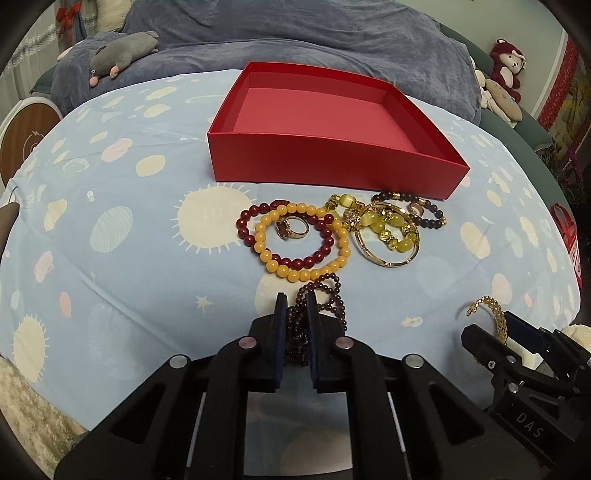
Q1. Distance of point <236, 84> relative to the red open box near <332, 163>?
A1. About 15.8 centimetres.

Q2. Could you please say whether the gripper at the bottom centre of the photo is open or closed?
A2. Slightly open

Q3. How far does the camera sit from point <121, 256>?
A3. The depth is 13.3 centimetres.

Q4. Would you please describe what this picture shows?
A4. A robot's view of a round table with a light blue patterned cloth, holding an open red box and several beaded and gold-coloured bracelets, with a second gripper at the right and a sofa with plush toys behind.

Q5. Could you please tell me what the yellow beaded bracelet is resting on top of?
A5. The yellow beaded bracelet is resting on top of a dark red beaded bracelet.

Q6. Do you think point <236, 84> or the red open box near <332, 163> is closer to the camera?
A6. Going with the red open box near <332, 163>.

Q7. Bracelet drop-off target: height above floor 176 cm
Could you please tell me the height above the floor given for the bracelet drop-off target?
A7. 176 cm

